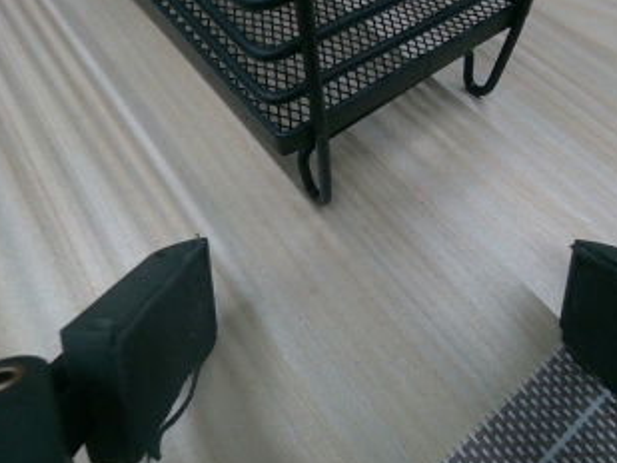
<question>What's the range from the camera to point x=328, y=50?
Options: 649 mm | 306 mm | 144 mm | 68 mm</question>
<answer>144 mm</answer>
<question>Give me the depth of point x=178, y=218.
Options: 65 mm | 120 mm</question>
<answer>120 mm</answer>
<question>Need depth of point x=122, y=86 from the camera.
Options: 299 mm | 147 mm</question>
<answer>147 mm</answer>
